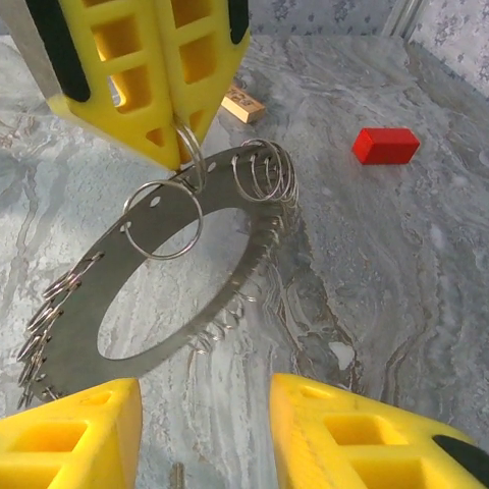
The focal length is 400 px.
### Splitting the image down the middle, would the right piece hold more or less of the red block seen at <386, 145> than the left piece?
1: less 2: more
2

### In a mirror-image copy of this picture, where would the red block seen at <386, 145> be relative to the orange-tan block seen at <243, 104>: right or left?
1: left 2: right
1

